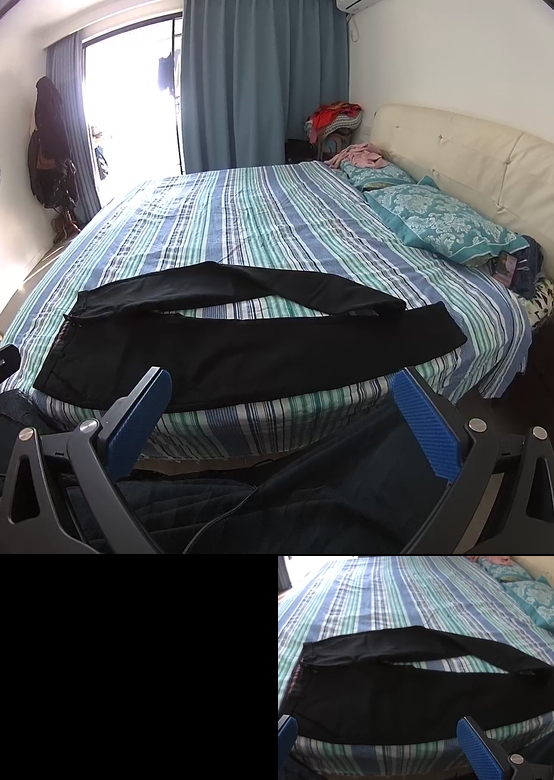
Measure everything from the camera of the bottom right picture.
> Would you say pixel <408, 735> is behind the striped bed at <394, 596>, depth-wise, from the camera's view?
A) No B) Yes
A
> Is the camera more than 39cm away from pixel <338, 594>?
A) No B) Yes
B
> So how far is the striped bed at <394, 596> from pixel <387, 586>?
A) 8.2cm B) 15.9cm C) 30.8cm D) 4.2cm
B
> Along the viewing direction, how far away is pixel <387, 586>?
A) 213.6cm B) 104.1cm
B
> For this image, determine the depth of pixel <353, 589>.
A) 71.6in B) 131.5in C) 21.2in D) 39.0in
D
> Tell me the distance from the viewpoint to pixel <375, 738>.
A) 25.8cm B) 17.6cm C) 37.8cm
C
